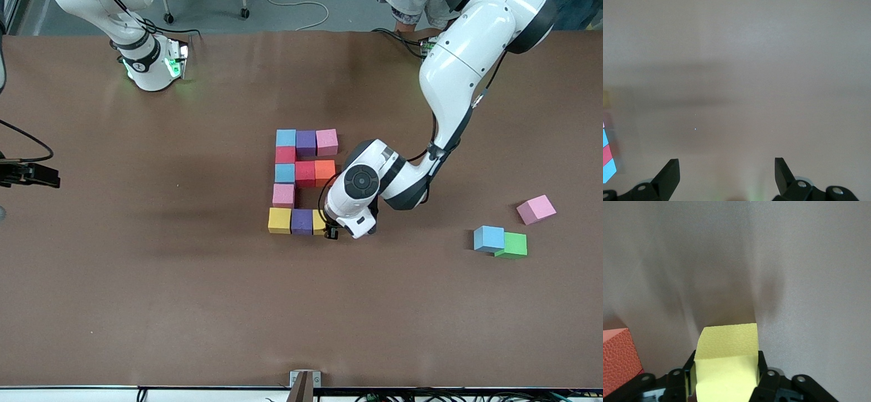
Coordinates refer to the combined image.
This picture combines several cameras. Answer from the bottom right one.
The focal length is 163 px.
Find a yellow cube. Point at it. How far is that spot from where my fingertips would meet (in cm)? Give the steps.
Where the fingertips would meet: pixel (728, 364), depth ≈ 16.4 cm
Yellow cube: pixel (727, 364), depth ≈ 13.1 cm
Ahead = object depth − fingertip depth = 13.1 − 16.4 = -3.3 cm
Right of the fingertips ≈ 0.2 cm
Down from the fingertips ≈ -1.3 cm
Distance = √(ahead² + right² + down²) = √((-3.3)² + 0.2² + (-1.3)²) = 3.6 cm
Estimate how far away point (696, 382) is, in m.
0.137
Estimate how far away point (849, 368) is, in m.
0.189
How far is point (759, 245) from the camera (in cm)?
15.7
